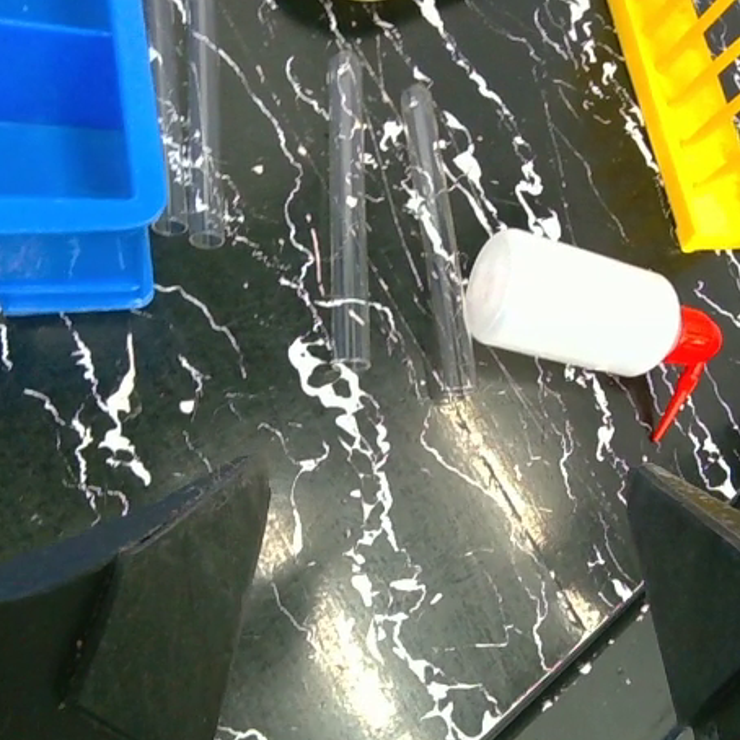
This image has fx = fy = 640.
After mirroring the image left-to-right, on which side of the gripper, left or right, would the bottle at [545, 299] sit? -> left
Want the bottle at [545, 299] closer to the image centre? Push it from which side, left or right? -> right
